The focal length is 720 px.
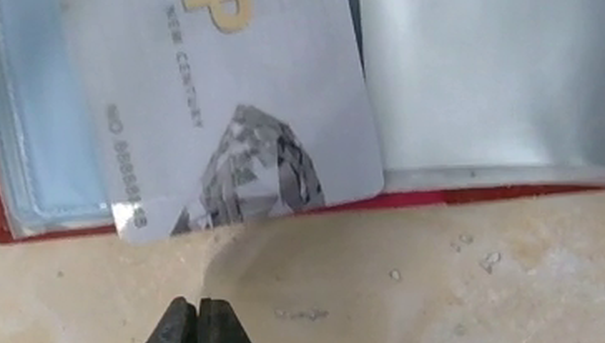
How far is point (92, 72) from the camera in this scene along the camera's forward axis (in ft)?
0.45

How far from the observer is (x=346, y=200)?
13.9 cm

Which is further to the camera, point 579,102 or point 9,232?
point 9,232

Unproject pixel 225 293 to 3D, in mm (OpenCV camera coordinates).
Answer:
(-17, 27, 157)

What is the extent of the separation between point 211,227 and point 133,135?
0.078 ft

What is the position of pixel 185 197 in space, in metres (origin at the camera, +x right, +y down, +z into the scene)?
(-0.023, 0.005, 0.141)

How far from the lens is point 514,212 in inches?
5.82

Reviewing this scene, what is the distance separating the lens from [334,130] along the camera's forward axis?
0.14 metres

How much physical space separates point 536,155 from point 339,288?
5.0cm

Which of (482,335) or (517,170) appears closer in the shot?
(517,170)

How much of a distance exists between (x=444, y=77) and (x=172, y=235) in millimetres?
60

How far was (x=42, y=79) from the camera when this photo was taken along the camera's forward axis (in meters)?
0.14

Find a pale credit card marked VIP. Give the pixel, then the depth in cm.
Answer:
(215, 40), 13.5 cm

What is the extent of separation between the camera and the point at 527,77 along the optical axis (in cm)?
12.5

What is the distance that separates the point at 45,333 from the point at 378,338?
0.08m

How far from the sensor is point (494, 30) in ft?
0.41

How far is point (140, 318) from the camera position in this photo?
0.16 metres
